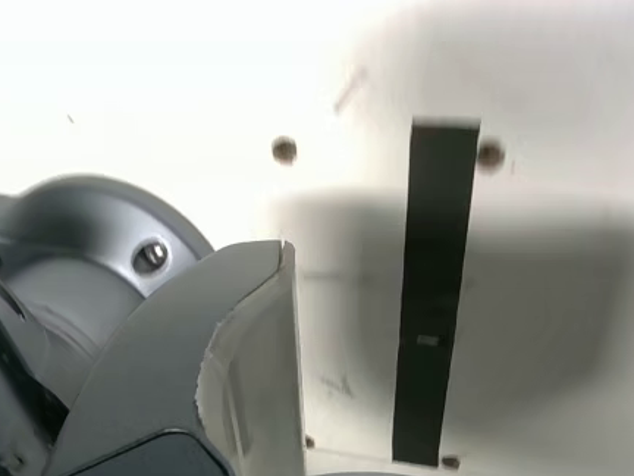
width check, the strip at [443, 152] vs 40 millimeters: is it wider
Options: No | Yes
No
